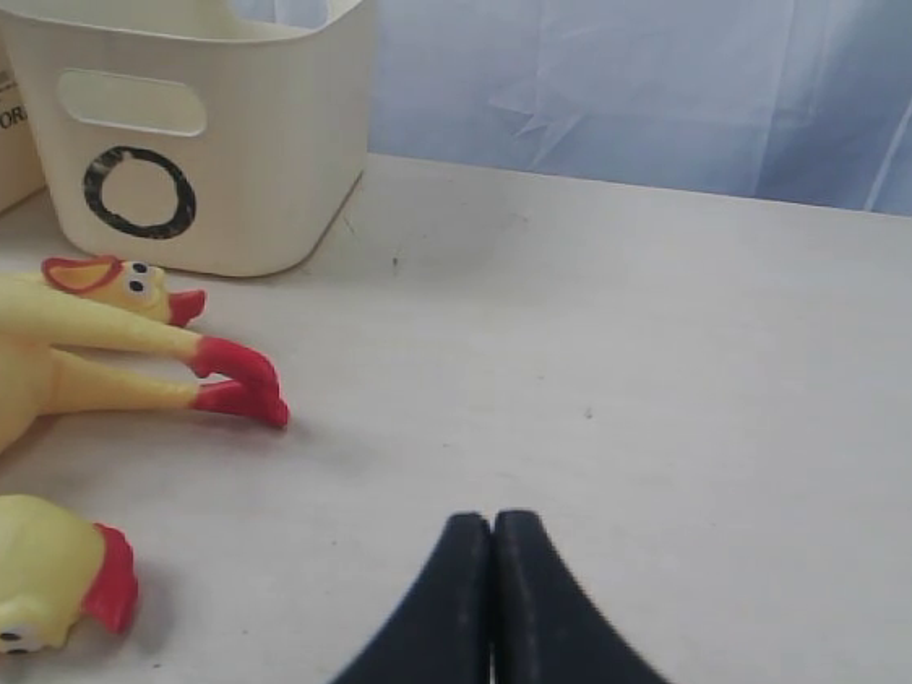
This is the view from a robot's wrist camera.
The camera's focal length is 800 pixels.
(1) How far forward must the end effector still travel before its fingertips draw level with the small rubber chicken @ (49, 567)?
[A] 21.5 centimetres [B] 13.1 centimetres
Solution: B
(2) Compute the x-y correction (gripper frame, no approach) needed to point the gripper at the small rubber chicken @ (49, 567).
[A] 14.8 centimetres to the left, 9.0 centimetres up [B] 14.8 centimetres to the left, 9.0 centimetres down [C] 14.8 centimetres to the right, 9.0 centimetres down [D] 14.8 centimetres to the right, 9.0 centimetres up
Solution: B
